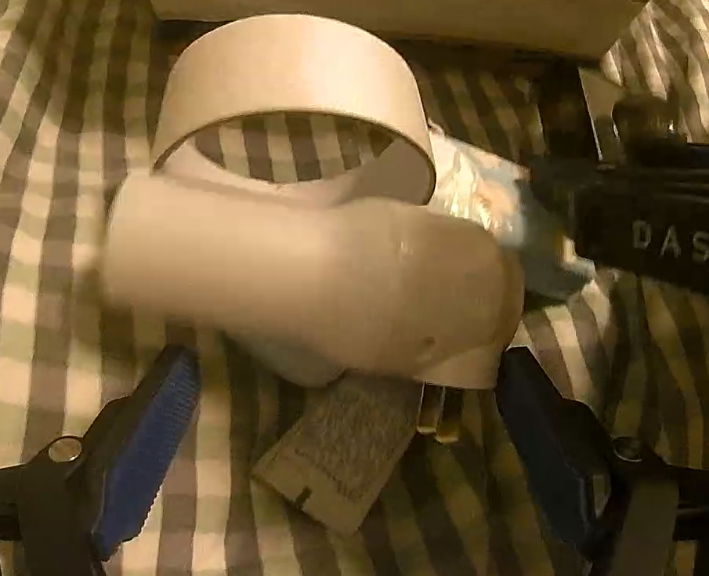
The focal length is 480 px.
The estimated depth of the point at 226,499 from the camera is 12cm.
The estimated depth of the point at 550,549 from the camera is 12cm.
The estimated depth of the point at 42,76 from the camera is 14cm.
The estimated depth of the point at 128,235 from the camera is 10cm.
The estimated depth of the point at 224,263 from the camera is 10cm.
